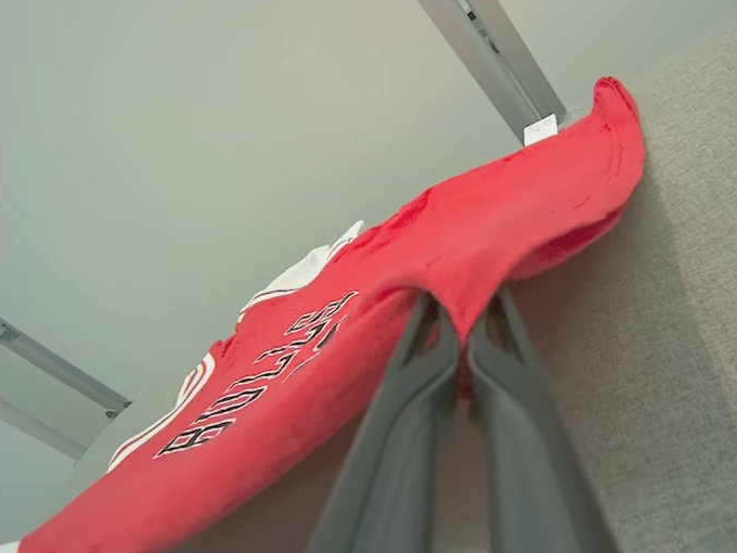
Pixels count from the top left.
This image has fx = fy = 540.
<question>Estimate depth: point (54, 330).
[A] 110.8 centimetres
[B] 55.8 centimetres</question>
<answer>[A] 110.8 centimetres</answer>
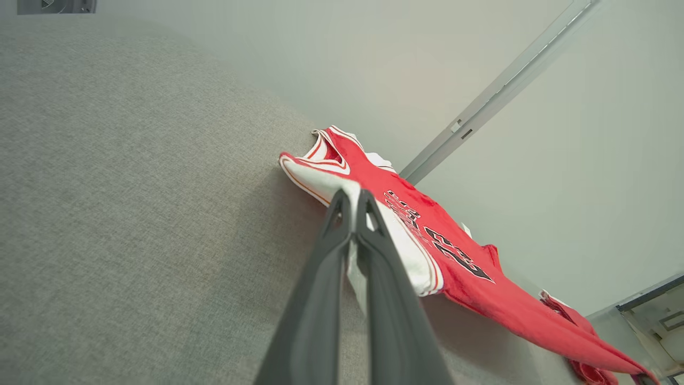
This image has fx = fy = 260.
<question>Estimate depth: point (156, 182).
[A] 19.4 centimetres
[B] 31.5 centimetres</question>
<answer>[A] 19.4 centimetres</answer>
